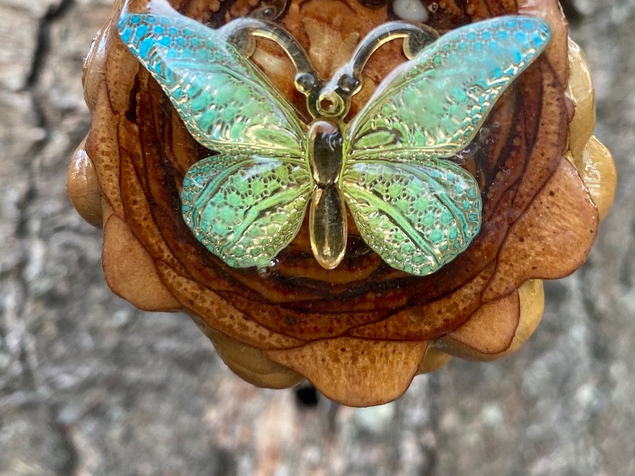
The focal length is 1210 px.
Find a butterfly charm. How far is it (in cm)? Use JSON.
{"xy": [329, 147], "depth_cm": 10.0}
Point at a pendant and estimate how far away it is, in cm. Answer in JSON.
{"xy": [341, 125], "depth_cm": 10.1}
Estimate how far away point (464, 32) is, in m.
0.10
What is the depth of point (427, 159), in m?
0.10
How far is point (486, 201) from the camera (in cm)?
10.1
